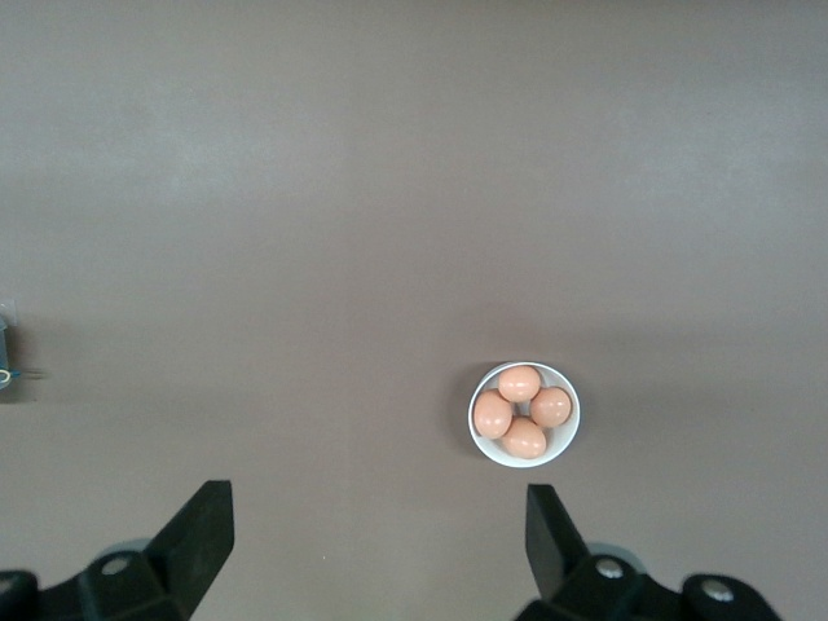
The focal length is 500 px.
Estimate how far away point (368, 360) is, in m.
0.568
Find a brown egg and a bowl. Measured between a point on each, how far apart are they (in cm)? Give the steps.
Brown egg: pixel (550, 408), depth ≈ 53.1 cm
Bowl: pixel (559, 436), depth ≈ 54.6 cm
Difference across the image ≈ 3.7 cm
Depth difference = 54.6 - 53.1 = 1.5 cm
Total distance = √(difference across the image² + depth difference²) = √(3.7² + 1.5²) = 4.0 cm
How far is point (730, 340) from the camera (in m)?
0.562
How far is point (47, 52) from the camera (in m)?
0.512
